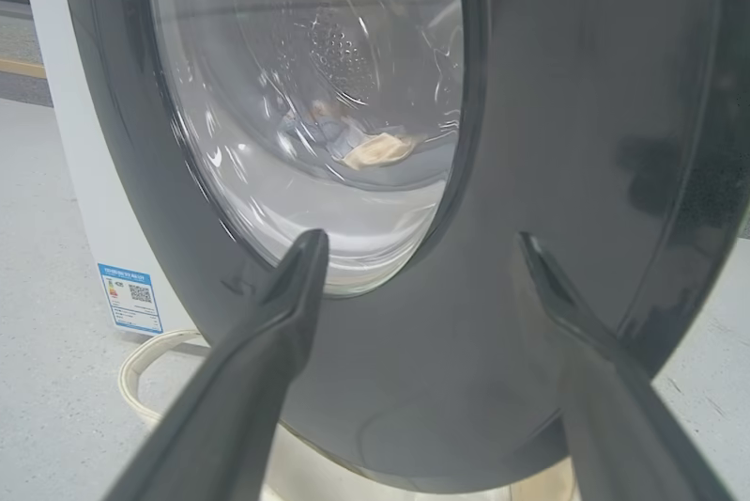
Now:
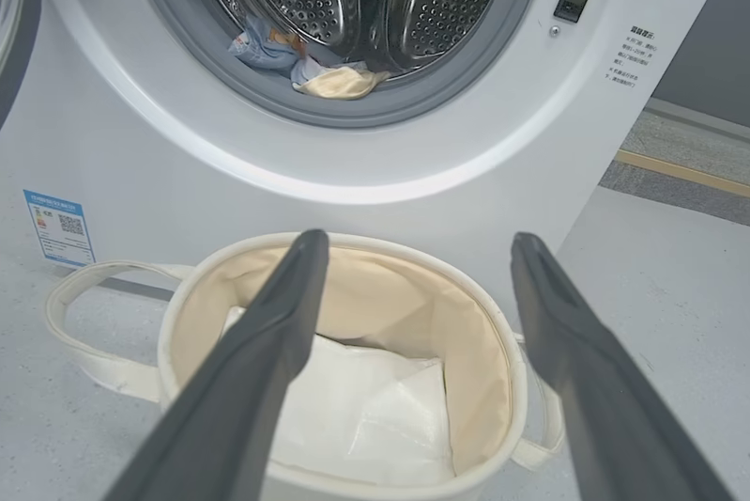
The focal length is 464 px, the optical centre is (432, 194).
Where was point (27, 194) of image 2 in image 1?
[101, 267]
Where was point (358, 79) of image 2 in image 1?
[398, 144]
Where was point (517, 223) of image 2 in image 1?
hidden
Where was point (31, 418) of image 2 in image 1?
[105, 483]
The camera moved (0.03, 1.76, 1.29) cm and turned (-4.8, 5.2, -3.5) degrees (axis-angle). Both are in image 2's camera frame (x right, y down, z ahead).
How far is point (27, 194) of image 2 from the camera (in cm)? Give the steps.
In image 1: (101, 267)
Lens distortion: too large to triangulate
Estimated depth ≈ 50.9 cm
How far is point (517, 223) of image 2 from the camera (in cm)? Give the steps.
In image 1: hidden, so can't triangulate
Estimated depth ≈ 48.3 cm
